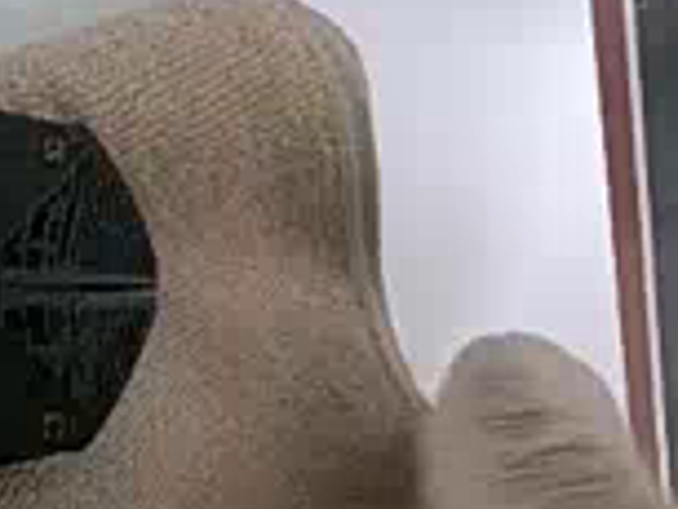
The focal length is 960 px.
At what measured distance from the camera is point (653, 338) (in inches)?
130.79

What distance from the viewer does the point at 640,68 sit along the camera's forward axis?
308.0 cm

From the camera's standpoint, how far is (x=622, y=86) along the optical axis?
293.1cm

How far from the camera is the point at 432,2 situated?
1.081 feet

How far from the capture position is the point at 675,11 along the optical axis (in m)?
3.354

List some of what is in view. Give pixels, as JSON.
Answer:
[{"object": "towel", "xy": [263, 493]}]

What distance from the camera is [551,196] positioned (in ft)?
1.359
